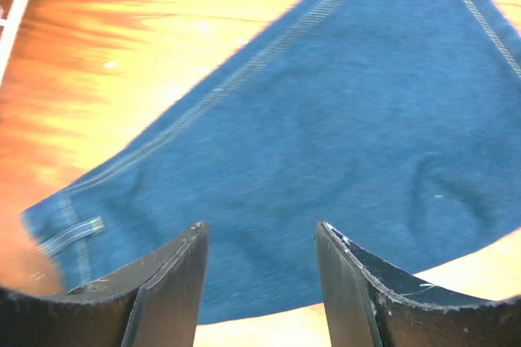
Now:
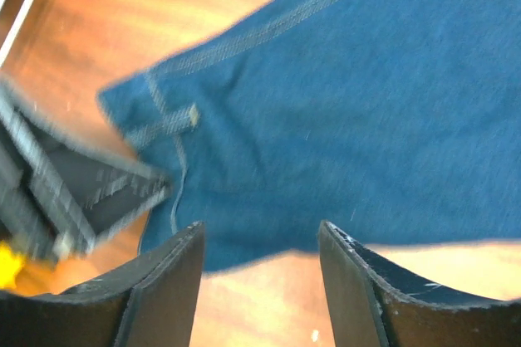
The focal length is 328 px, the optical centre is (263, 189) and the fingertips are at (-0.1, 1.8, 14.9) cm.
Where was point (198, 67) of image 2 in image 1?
[107, 175]
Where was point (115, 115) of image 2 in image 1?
[33, 228]
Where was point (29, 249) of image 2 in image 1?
out of view
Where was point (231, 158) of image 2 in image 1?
[136, 252]
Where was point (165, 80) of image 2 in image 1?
[77, 193]
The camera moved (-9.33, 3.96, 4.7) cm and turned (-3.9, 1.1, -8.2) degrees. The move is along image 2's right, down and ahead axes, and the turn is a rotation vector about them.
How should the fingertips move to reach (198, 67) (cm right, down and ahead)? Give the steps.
In image 1: (107, 175)
Lens distortion: small
Corrected for the turn = (107, 175) rotated by (3.9, -1.1, 8.2) degrees = (103, 129)
Disparity in x = 103 - 198 = -95 px
Pixels from centre = 103 - 263 = -160 px
Depth = (focal length × move right - pixels from centre × move ahead) / disparity = (328 × (-9.33) - (-160) × 4.7) / (-95) = (-3060.24 - (-752)) / (-95) = -2308.24 / (-95) = 24.3 cm
Right of the camera = (x - centre x) × depth / focal length = (198 - 263) × 24.3 / 328 = -4.8 cm
Down from the camera = (y - centre y) × depth / focal length = (67 - 189) × 24.3 / 328 = -9.0 cm
From the fingertips = (right, down, depth) - fingertips = (-4.8, -9.0, 24.3) - (-0.1, 1.8, 14.9) = (-4.7, -10.8, 9.4) cm
Between the fingers? no
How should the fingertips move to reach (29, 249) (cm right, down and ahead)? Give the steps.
In image 1: out of view, so can't triangulate
Depth by eye ≈ 16.4 cm
Right of the camera ≈ -11.9 cm
Down from the camera ≈ 3.0 cm
From the fingertips = (right, down, depth) - fingertips = (-11.9, 3.0, 16.4) - (-0.1, 1.8, 14.9) = (-11.8, 1.2, 1.5) cm
Between the fingers? no
